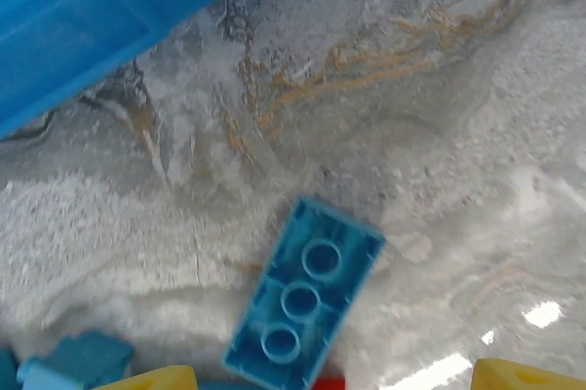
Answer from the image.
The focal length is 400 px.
**Question:** To swap the light-blue plastic brick at (85, 362) and the light blue lego at (315, 273), which way should someone at the camera slide the light blue lego at (315, 273), right or left?
**Answer:** left

**Question:** After turning this image a quarter turn clockwise, is the light-blue plastic brick at (85, 362) below or above the light blue lego at (315, 273)?
**Answer:** above

